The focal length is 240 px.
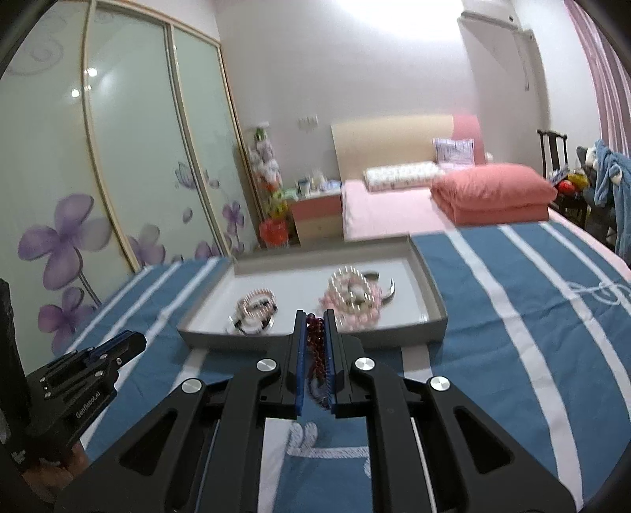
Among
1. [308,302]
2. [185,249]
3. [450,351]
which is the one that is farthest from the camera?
[185,249]

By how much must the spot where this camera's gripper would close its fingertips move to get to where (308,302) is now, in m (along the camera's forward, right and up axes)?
(0.208, -0.012, -0.028)

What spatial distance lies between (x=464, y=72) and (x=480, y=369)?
8.762 feet

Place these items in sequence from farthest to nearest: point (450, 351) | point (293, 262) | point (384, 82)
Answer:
point (384, 82) → point (293, 262) → point (450, 351)

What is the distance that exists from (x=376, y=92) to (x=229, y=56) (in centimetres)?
151.0

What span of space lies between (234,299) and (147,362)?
17.9cm

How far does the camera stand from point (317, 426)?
17.5 centimetres

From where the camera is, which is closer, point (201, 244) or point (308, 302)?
point (308, 302)

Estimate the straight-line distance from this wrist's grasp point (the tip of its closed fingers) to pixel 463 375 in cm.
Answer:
16.7

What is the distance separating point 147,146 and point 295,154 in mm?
1427

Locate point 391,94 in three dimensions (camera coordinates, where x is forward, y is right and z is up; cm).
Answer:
(179.5, 69.0, 148.2)

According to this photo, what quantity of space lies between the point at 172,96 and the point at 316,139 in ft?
4.42

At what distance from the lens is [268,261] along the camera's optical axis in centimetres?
43.9

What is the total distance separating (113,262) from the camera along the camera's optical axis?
77.3 cm

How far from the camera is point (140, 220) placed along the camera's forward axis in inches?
38.90

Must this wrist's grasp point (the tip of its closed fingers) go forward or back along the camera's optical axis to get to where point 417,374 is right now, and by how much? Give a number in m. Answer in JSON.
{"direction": "forward", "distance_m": 0.070}

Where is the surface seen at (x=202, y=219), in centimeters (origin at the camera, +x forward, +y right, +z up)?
(153.6, -78.0, 24.8)

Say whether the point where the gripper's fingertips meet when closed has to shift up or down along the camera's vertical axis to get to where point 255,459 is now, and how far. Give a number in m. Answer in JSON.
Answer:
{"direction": "down", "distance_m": 0.018}

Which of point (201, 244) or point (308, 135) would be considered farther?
point (308, 135)

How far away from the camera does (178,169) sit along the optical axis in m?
1.31

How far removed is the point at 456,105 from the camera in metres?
1.72

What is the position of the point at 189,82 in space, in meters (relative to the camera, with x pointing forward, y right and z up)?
(1.296, -0.948, 1.305)

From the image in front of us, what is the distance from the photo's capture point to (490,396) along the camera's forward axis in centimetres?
14.9

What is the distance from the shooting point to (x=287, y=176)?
7.505 feet

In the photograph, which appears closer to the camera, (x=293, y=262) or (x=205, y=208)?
(x=293, y=262)

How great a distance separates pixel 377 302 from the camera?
28.2cm

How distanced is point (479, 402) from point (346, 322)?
175 millimetres
